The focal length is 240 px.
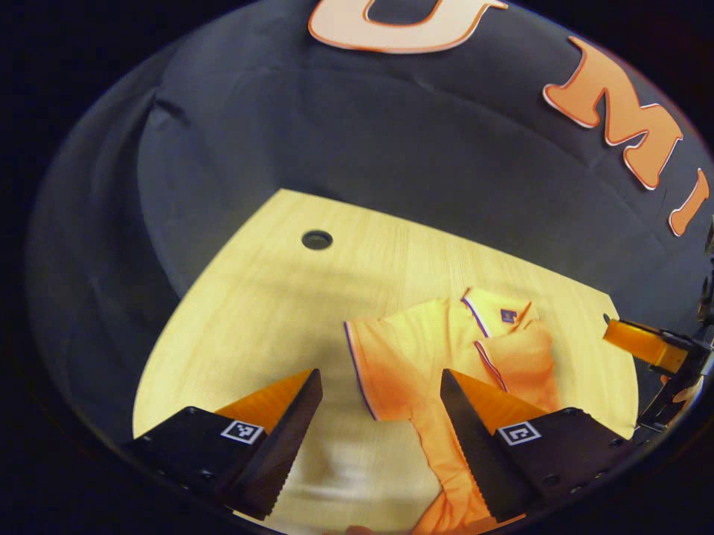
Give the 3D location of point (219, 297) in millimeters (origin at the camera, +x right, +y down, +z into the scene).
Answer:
(-208, 49, 314)

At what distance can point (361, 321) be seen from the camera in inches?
12.75

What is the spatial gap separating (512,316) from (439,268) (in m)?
0.176

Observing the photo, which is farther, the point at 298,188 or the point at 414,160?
the point at 298,188

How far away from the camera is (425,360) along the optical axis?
28.6cm

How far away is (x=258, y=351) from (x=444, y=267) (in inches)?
14.24

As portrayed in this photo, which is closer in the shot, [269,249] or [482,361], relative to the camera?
[482,361]

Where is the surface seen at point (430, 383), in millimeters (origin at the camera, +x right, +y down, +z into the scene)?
(91, 169, 261)

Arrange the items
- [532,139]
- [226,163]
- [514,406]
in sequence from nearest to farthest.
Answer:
1. [514,406]
2. [532,139]
3. [226,163]

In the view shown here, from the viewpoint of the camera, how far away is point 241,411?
85mm

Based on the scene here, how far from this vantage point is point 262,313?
1.020 ft

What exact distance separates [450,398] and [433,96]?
1.370ft

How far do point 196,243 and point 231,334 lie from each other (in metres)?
0.339

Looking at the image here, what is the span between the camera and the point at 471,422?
0.077 metres

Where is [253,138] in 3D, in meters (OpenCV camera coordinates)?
(-0.206, -0.278, 0.362)

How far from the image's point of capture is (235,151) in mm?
369

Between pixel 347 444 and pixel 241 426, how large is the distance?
0.674 ft

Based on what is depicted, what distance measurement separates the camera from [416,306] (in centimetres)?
35.3

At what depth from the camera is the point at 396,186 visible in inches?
16.26

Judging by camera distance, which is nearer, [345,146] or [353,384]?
[353,384]

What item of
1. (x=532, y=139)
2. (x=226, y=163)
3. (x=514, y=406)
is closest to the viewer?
(x=514, y=406)

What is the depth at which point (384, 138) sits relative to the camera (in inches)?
13.35

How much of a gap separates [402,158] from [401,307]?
0.929ft
